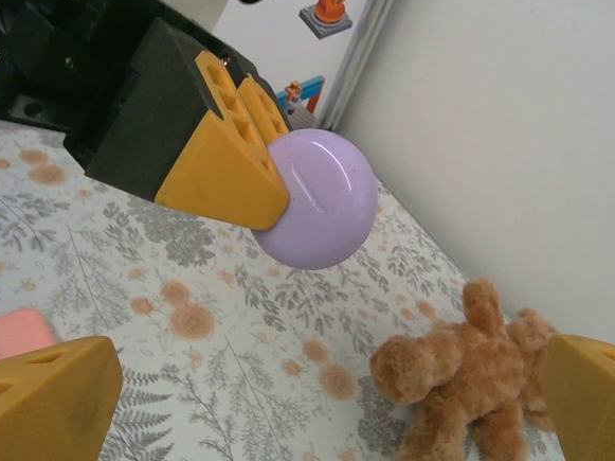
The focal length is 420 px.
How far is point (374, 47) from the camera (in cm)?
90.7
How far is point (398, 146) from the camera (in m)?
0.873
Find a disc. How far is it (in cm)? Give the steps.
Pixel: (318, 201)
Opposite edges: (305, 268), (331, 133)
Size in pixels = sqrt((331 - 305)^2 + (268 - 133)^2) = 137 px
Real size: about 4.8 cm
Distance from the camera = focal length * real size / size in pixels = 420 * 4.8 / 137 = 14.7 cm
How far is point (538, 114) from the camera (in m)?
0.639
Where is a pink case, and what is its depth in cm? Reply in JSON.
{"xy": [17, 332], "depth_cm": 36.3}
